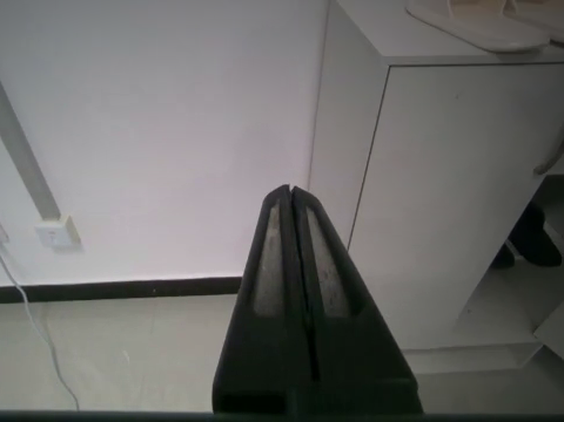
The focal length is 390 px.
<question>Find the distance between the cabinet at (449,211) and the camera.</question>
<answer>Roughly 62.4cm.</answer>
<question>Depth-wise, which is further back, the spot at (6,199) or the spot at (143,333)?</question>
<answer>The spot at (143,333).</answer>
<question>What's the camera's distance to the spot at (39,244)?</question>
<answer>Roughly 92.9cm.</answer>
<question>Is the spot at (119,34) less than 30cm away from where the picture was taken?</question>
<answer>No.</answer>
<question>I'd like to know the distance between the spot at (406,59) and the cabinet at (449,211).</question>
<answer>Roughly 27.8cm.</answer>
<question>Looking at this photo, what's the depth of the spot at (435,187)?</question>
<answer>Roughly 58.4cm.</answer>
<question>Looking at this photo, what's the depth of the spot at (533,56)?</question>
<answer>Roughly 47.0cm.</answer>
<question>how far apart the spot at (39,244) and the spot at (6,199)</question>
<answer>Roughly 14.8cm.</answer>
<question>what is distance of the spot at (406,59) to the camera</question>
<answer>Roughly 44.3cm.</answer>
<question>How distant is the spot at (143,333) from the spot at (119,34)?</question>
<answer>Roughly 76.1cm.</answer>
